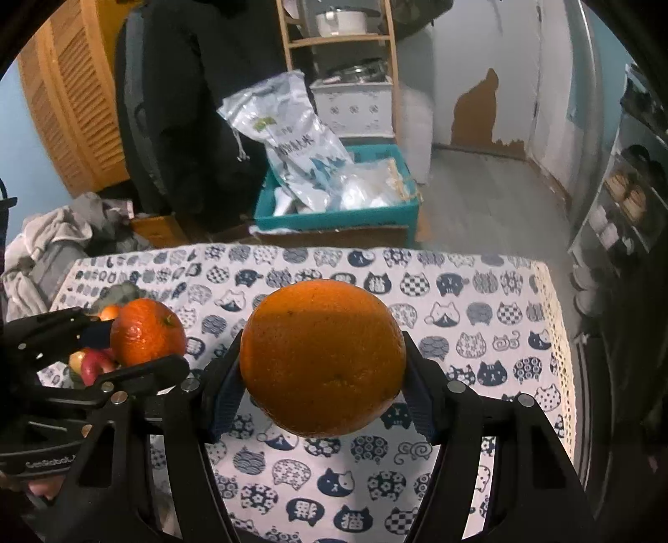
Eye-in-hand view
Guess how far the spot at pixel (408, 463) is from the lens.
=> 21.3 centimeters
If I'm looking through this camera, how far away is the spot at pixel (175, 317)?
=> 12.7 centimeters
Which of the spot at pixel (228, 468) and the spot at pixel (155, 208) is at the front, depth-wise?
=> the spot at pixel (228, 468)
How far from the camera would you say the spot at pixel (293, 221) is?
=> 52.6 centimeters
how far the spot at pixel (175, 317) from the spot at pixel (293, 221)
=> 41.9 centimeters
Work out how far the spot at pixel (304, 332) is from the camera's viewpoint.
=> 7.8 centimeters
